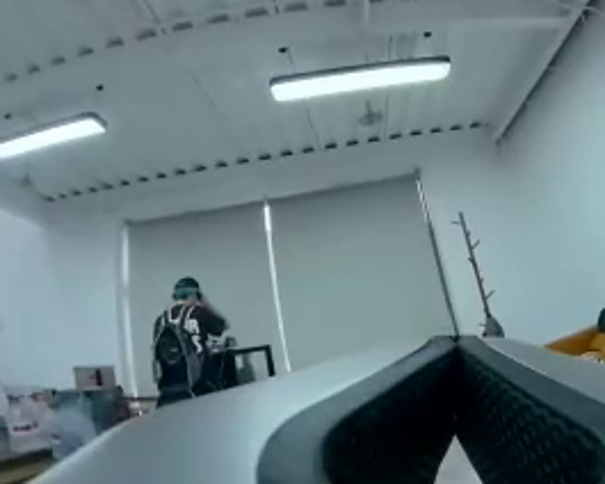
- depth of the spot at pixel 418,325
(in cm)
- about 336.3 centimeters
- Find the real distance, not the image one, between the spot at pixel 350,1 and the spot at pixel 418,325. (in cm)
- about 293.4 centimeters
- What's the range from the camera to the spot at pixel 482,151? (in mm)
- about 3212 millimeters
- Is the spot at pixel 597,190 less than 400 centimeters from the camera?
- yes
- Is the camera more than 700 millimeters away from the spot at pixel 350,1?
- yes
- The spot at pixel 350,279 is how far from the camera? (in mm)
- about 3545 millimeters
